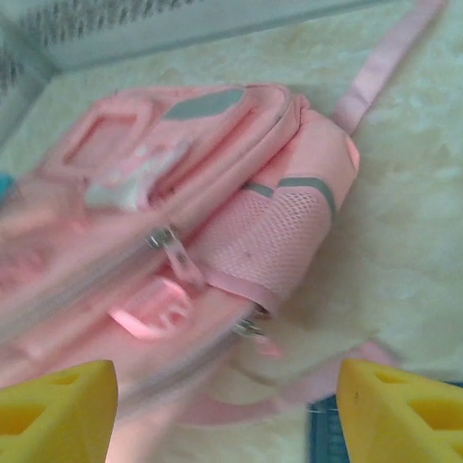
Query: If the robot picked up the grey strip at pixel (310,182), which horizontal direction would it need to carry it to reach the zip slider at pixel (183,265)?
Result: left
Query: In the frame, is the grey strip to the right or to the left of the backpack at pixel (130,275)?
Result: right
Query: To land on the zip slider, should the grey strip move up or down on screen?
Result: down
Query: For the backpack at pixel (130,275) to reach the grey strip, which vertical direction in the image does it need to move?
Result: up
